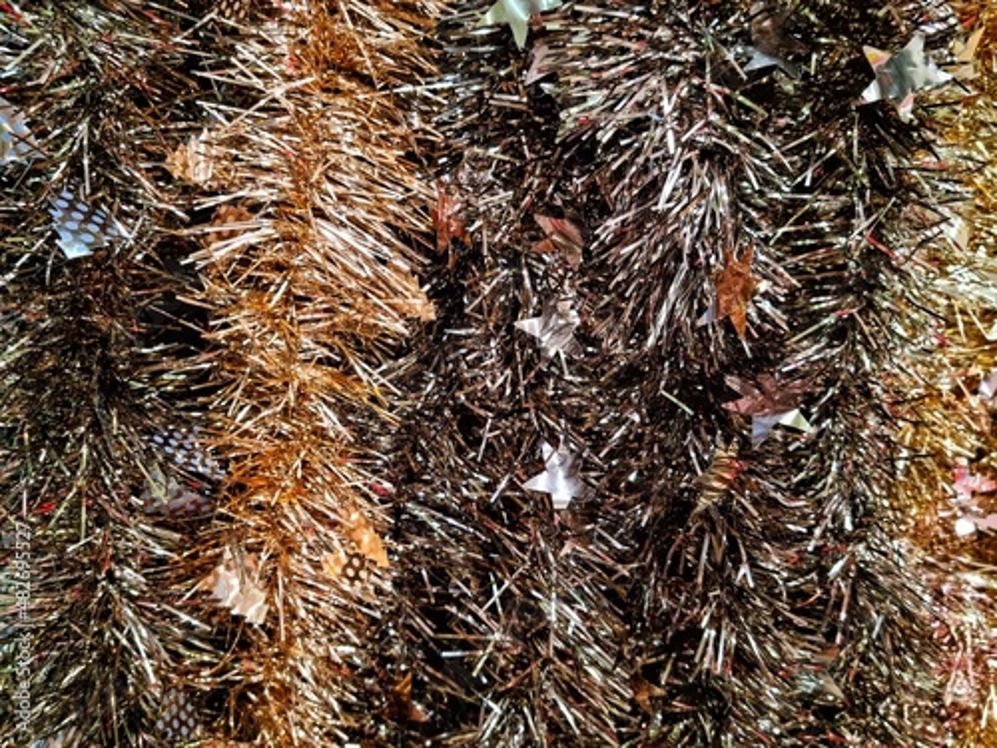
[INFO] width (the foil star near (902, 74)) (centimetres): 2.7
